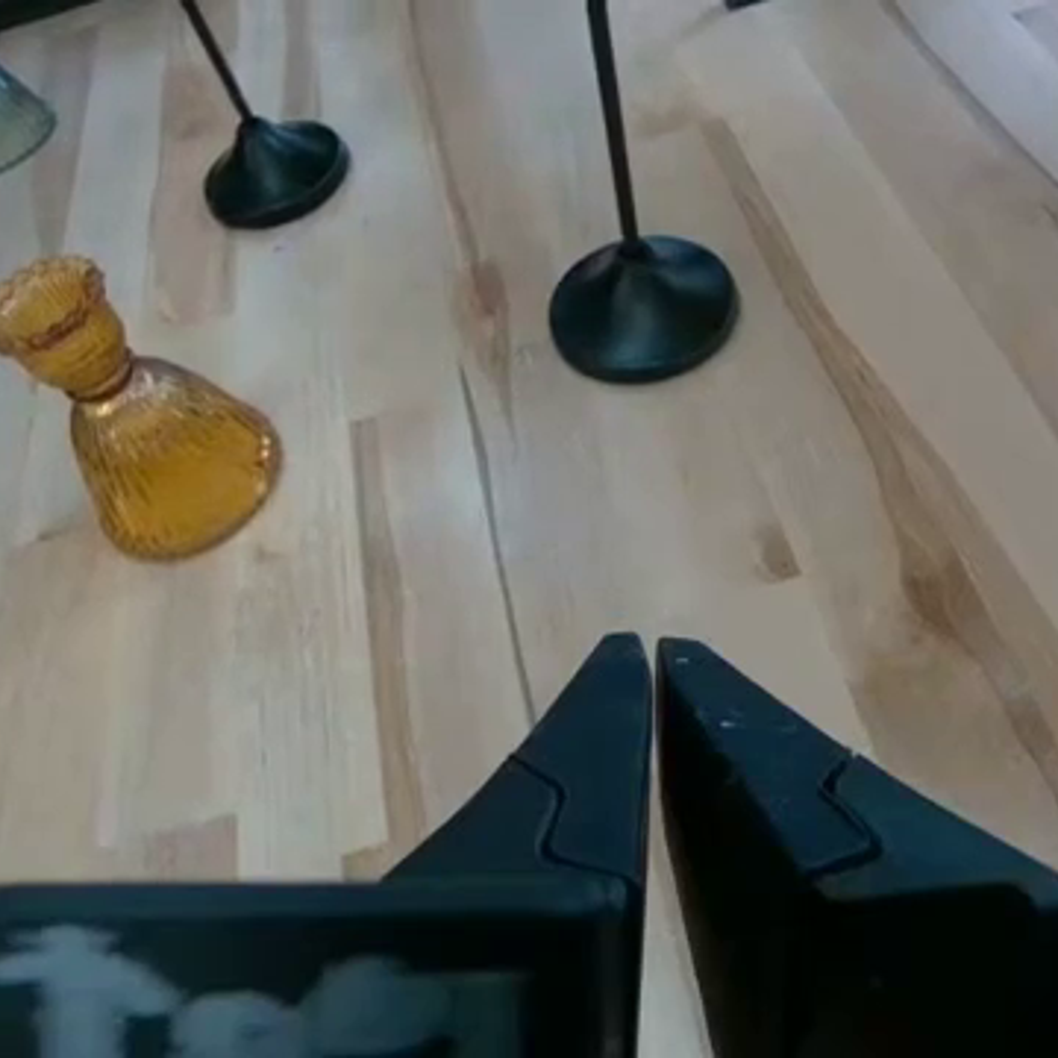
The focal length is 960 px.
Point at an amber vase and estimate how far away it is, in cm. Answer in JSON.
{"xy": [174, 445], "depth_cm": 31.3}
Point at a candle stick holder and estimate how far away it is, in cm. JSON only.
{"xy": [277, 174], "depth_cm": 42.2}
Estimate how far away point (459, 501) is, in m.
0.319
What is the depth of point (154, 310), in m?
0.407
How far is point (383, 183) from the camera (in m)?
0.425
